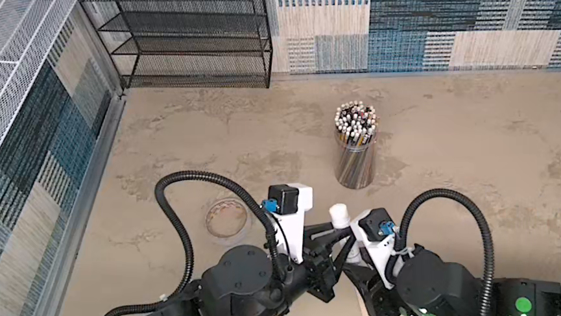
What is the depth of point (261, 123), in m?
1.14
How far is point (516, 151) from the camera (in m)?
1.09
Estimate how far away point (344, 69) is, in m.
1.25
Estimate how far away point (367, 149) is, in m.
0.93
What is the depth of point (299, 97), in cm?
119.8
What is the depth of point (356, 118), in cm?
89.4
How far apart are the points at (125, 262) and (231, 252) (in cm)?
53.6
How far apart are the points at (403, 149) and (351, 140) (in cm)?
23.6
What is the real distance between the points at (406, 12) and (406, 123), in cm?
25.6
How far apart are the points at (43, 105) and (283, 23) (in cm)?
52.4
